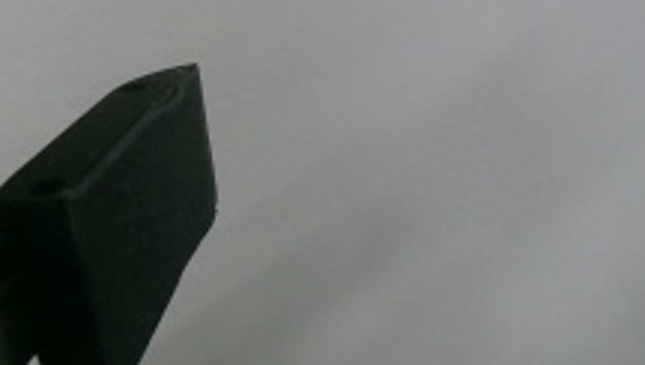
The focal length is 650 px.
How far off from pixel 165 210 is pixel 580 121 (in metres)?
0.11

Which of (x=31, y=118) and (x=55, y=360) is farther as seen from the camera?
(x=31, y=118)

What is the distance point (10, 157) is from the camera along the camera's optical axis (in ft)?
0.53

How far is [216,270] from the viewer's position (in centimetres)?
15.3

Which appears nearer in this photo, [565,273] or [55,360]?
[55,360]

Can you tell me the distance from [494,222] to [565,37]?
5.7 cm

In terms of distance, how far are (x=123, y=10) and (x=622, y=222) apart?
0.14 metres

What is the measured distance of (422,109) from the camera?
16.4 centimetres

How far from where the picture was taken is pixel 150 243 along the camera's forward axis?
0.09m

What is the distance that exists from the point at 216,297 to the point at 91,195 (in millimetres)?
78

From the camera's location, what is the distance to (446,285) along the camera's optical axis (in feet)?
0.49

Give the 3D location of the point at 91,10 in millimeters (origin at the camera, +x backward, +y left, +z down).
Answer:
(-173, 59, -45)

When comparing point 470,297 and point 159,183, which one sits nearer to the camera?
point 159,183

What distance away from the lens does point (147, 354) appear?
0.15m

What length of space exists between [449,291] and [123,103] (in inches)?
3.45

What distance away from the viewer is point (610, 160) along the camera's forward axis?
158 millimetres

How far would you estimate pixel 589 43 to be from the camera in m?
0.17

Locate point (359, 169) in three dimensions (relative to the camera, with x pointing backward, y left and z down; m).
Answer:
(-0.159, -0.010, -0.003)

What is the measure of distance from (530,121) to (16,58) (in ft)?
0.43

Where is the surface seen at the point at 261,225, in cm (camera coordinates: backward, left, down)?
(-15.6, 1.4, 1.0)

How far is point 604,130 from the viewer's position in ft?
0.53
